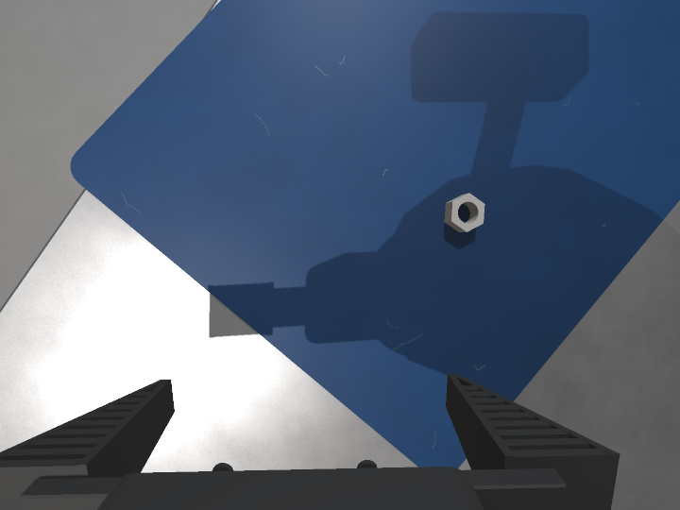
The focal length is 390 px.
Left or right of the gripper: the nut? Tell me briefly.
Measured against the claw, the nut lies right.
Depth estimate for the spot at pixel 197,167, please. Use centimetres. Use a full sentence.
The camera is separated from the spot at pixel 197,167 by 20.8cm.
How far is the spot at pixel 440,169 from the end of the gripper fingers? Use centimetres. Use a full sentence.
From the end effector fingertips to the spot at pixel 440,169 it is 14.7cm.
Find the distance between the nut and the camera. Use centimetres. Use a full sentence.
Relative to the camera, the nut sits at a depth of 22.4cm.
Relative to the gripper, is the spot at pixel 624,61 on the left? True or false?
False.
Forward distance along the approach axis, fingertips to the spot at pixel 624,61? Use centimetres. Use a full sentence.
Projected onto the approach axis, the distance from the fingertips to the spot at pixel 624,61 comes to 12.2cm.
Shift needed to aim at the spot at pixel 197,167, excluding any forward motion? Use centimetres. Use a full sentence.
In the wrist camera view, aligning the jaws with the spot at pixel 197,167 takes a move of 6.4cm to the left and 8.5cm up.
